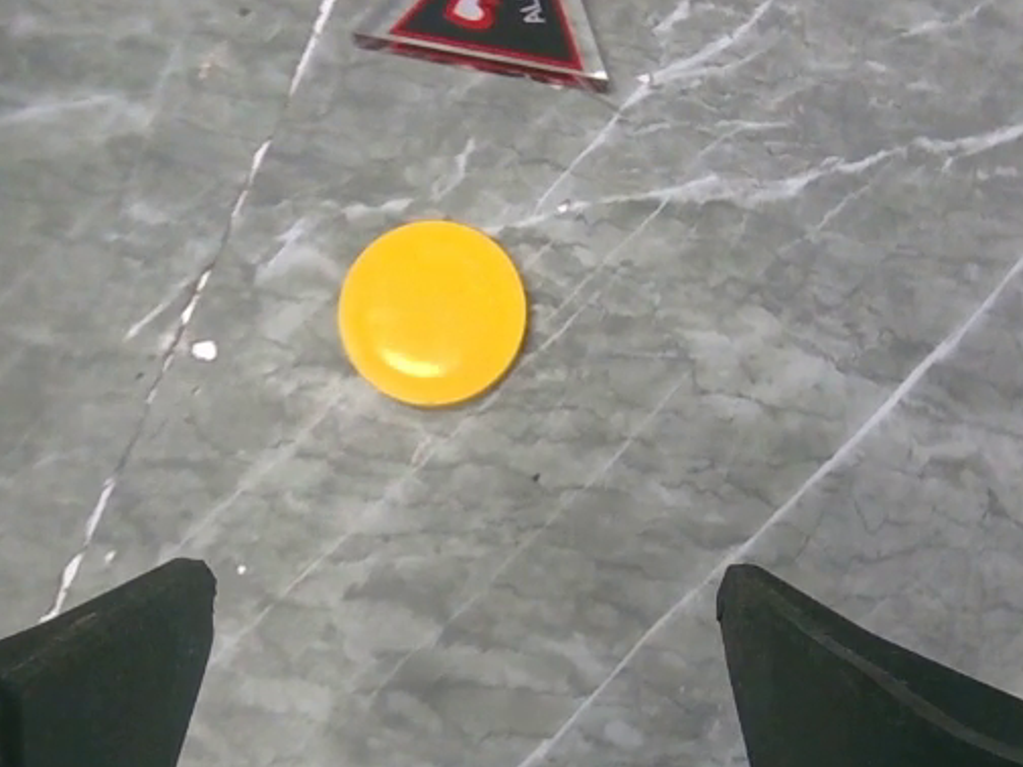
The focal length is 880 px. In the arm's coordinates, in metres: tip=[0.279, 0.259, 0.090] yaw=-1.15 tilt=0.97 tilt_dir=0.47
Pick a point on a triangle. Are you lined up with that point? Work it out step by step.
Triangle: at (494, 29)
Going straight down, the gripper lands at: (499, 574)
Error right in the picture ~ 0.000 m
Error up in the picture ~ 0.150 m
Picture right, in the arm's axes = (cos(yaw), sin(yaw)) = (cos(-1.15), sin(-1.15)) = (0.408, -0.913)
Picture up, in the arm's axes = (-sin(yaw), cos(yaw)) = (0.913, 0.408)
Move = error right * picture right + error up * picture up = 0.000 * (0.408, -0.913) + 0.150 * (0.913, 0.408) = (0.137, 0.061) m
New position = tip + move = (0.279, 0.259) + (0.137, 0.061) = (0.416, 0.320) m
Length of the move = sqrt(0.137**2 + 0.061**2) = 0.150 m
Lined up (within 0.02 m)? 0.150 >= 0.02, so no
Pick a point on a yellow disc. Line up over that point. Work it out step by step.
Yellow disc: at (433, 297)
Going straight down, the gripper lands at: (499, 574)
Error right in the picture ~ -0.017 m
Error up in the picture ~ 0.073 m
Picture right, in the arm's axes = (cos(yaw), sin(yaw)) = (cos(-1.15), sin(-1.15)) = (0.408, -0.913)
Picture up, in the arm's axes = (-sin(yaw), cos(yaw)) = (0.913, 0.408)
Move = error right * picture right + error up * picture up = -0.017 * (0.408, -0.913) + 0.073 * (0.913, 0.408) = (0.060, 0.045) m
New position = tip + move = (0.279, 0.259) + (0.060, 0.045) = (0.339, 0.304) m
Length of the move = sqrt(0.060**2 + 0.045**2) = 0.075 m
Lined up to begin with (within 0.02 m)? 0.075 >= 0.02, so no
